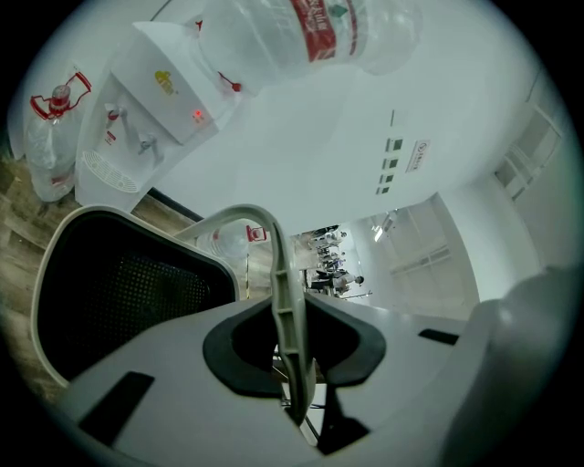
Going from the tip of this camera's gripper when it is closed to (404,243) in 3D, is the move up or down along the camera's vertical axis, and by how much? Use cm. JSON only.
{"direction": "down", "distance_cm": 32.3}

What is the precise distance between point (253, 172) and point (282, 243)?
2.040 feet

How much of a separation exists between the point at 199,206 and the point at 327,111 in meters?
0.864

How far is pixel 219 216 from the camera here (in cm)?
13.7

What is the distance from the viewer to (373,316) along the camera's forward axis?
0.209 ft

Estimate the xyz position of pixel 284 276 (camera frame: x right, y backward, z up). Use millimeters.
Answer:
(-5, -98, -34)

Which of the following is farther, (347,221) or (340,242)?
(340,242)

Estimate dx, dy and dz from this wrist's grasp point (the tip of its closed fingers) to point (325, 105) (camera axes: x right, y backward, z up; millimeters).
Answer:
(113, -265, 493)

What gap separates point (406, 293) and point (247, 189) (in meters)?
5.207

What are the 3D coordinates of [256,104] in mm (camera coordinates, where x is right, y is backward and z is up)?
(-113, -355, 420)

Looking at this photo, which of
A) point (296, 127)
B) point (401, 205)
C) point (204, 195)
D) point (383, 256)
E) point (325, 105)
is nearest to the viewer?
point (325, 105)

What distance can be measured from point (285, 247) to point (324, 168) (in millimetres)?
658

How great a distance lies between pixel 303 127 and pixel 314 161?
0.181 metres

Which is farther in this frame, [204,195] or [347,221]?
[347,221]

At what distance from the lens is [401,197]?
0.910 m

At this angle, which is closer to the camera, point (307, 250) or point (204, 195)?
point (204, 195)

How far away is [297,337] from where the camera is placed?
0.077 metres

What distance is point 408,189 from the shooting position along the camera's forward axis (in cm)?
82.1

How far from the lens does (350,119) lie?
419 millimetres

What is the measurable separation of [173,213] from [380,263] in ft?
17.394

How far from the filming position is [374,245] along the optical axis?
169.46 inches

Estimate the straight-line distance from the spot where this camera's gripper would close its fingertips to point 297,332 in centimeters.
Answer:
3.5

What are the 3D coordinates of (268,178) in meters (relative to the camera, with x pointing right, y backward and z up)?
(-0.112, -0.670, 0.266)

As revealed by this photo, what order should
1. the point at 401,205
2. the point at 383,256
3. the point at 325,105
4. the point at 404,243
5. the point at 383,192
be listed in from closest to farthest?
the point at 325,105, the point at 383,192, the point at 401,205, the point at 404,243, the point at 383,256

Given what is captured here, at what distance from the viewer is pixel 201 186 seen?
0.645 m

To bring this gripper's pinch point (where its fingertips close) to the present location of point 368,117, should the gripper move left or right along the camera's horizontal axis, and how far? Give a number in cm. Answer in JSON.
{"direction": "right", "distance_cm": 29.6}

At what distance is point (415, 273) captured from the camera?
2.922 m
